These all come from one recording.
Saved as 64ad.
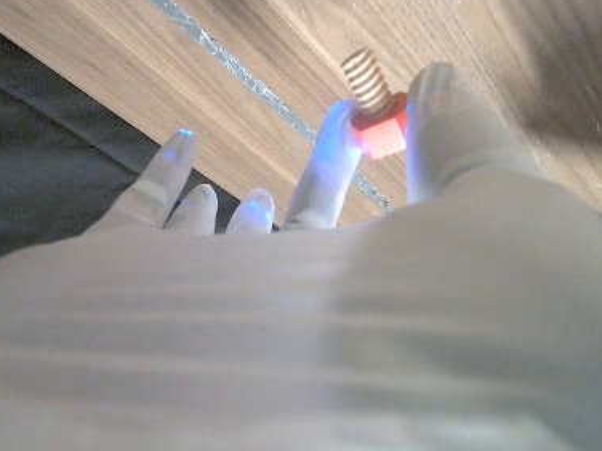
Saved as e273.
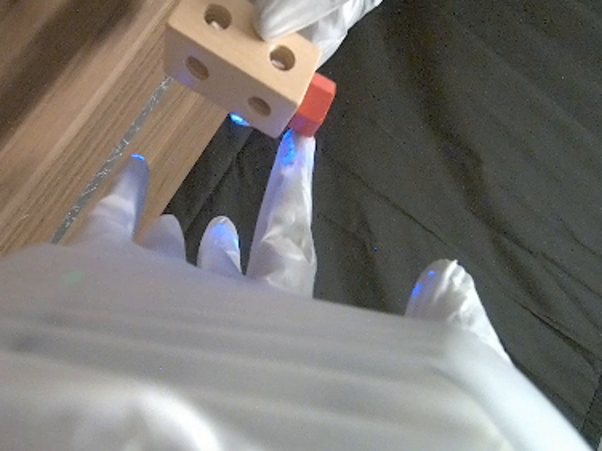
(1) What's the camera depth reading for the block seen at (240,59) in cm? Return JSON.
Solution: {"result_cm": 12.5}
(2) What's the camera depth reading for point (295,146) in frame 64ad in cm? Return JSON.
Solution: {"result_cm": 37.0}
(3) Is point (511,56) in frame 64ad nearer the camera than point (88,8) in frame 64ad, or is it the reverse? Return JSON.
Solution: {"result": "point (511,56) in frame 64ad"}
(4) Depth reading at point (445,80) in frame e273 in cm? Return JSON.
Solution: {"result_cm": 74.7}
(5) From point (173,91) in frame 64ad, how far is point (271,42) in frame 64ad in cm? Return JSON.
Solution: {"result_cm": 15.1}
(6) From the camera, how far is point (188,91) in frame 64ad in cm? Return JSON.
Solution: {"result_cm": 34.3}
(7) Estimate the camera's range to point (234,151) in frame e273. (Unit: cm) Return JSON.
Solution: {"result_cm": 62.0}
